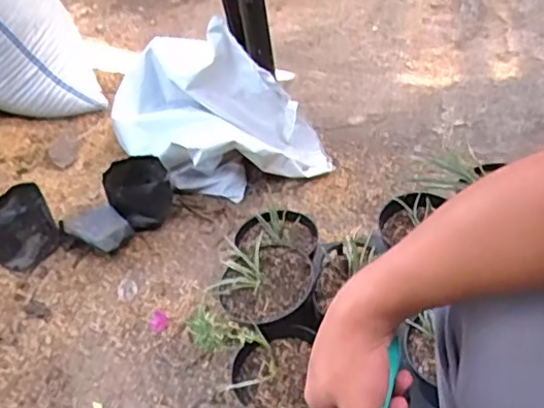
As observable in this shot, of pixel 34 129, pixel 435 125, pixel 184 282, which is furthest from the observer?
pixel 34 129

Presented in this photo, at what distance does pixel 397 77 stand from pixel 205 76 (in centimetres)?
51.5

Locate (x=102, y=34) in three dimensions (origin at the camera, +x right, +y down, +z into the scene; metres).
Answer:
(-0.523, -0.525, 1.856)

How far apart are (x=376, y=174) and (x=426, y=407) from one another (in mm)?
529

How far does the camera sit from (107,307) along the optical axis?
980 millimetres

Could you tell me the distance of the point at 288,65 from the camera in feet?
4.882

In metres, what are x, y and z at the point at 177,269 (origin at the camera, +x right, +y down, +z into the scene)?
(-0.158, 0.108, 1.019)

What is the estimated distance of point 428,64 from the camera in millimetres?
1386

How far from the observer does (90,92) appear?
4.617 ft

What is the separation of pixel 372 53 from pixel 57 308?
0.931m

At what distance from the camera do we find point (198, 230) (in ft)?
3.547

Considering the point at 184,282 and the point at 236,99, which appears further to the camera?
the point at 236,99

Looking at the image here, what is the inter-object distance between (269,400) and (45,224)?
0.541 m

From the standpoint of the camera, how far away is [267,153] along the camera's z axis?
108.4cm

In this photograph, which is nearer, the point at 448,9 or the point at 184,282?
the point at 184,282

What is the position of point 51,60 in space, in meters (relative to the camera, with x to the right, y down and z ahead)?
(-0.494, -0.322, 1.352)

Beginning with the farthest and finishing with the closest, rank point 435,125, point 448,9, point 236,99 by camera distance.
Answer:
1. point 448,9
2. point 435,125
3. point 236,99

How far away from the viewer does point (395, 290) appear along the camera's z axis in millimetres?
383

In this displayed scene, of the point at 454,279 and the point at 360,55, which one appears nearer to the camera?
the point at 454,279

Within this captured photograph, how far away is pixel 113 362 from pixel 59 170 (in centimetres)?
51.0

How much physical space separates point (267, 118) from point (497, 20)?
743mm

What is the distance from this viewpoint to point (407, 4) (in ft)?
5.504

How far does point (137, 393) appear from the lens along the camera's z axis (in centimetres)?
86.0
